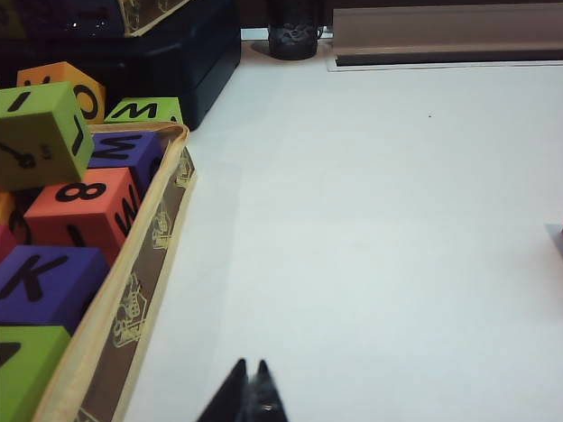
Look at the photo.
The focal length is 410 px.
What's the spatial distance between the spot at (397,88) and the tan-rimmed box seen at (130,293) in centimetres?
41.7
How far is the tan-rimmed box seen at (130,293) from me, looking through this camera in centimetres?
22.7
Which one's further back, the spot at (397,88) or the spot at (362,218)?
spot at (397,88)
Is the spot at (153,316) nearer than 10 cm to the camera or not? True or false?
false
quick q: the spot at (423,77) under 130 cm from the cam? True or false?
true
